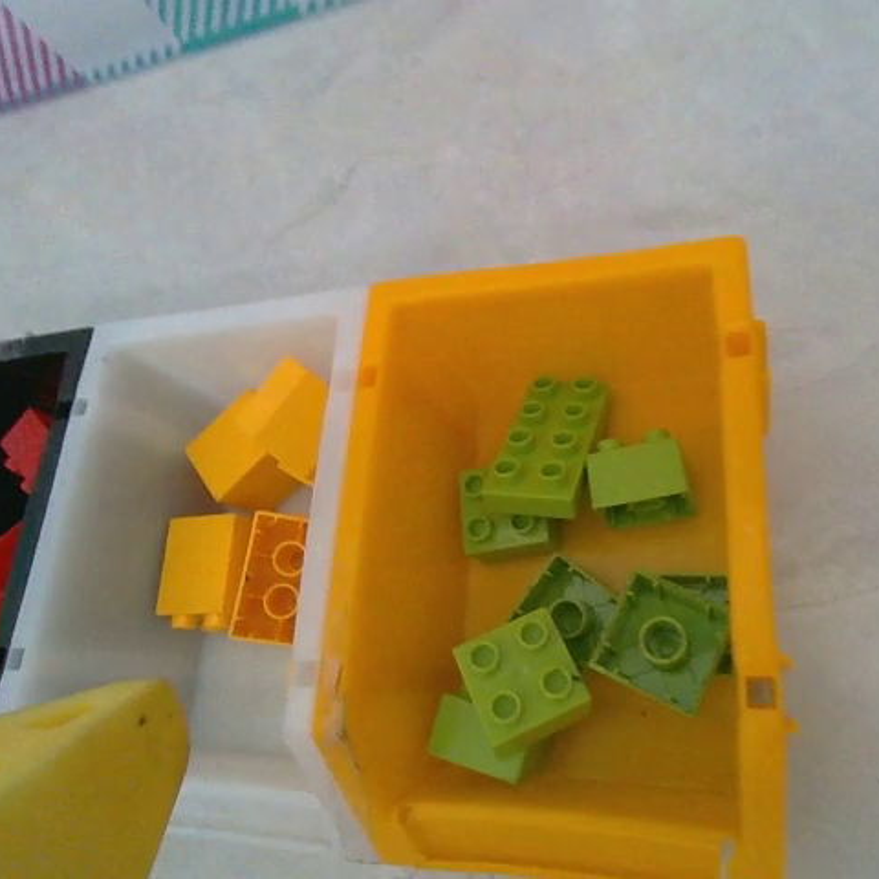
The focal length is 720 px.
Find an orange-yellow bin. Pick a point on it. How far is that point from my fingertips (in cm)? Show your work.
Where the fingertips would meet: pixel (541, 713), depth ≈ 9.3 cm
Orange-yellow bin: pixel (645, 792), depth ≈ 22.6 cm
Forward = object depth - fingertip depth = 22.6 - 9.3 = 13.3 cm
Right of the fingertips ≈ 3.5 cm
Down from the fingertips ≈ 7.5 cm
Straight-line distance = √(forward² + right² + down²) = √(13.3² + 3.5² + 7.5²) = 15.7 cm
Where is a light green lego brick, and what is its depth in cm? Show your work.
Position in the image: (524, 682)
Edge pixels: (498, 629), (547, 735)
Span in pixels = √((547 - 498)² + (735 - 629)²) = 117 px
True span ≈ 3.4 cm
Depth = focal length × true span / span in pixels = 720 × 3.4 / 117 = 20.9 cm
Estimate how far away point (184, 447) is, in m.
0.300
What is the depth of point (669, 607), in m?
0.227
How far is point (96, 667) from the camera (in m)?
0.255
